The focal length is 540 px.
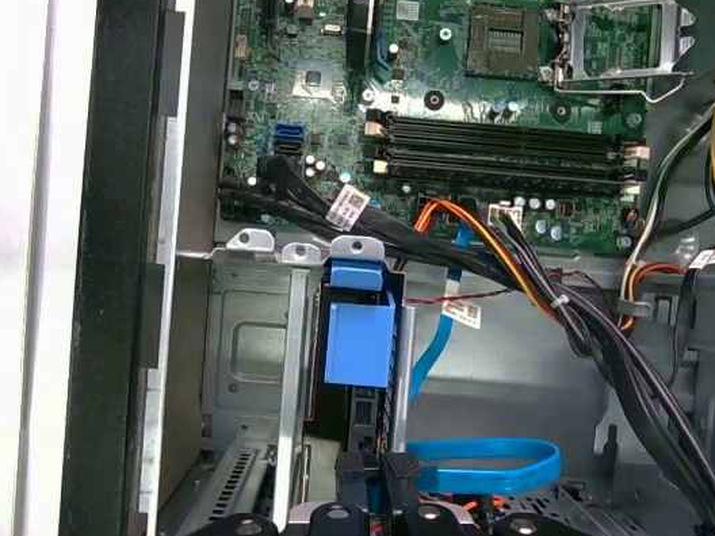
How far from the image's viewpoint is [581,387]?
1.119ft

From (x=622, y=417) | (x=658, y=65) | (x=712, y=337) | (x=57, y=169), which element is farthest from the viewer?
(x=57, y=169)

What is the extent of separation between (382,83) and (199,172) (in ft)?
0.402

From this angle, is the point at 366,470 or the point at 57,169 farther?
the point at 57,169

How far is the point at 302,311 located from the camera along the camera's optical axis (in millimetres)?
177

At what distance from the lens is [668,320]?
28.2cm

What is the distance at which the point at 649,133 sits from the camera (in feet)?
1.096

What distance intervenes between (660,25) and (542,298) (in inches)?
7.12

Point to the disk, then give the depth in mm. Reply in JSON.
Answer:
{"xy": [358, 345], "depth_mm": 175}

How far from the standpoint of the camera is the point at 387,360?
0.176 meters

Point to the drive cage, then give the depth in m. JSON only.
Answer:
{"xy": [247, 374], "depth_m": 0.327}

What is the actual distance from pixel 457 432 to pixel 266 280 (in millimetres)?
153

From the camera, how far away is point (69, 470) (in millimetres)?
154

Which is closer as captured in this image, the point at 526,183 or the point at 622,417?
the point at 622,417

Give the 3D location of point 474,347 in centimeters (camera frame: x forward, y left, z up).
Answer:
(33.9, -7.3, -5.0)

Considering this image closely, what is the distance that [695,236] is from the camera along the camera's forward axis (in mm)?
333

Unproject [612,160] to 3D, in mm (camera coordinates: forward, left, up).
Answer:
(312, -147, 62)

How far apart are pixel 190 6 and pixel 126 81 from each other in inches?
1.24

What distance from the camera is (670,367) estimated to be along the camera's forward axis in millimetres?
256
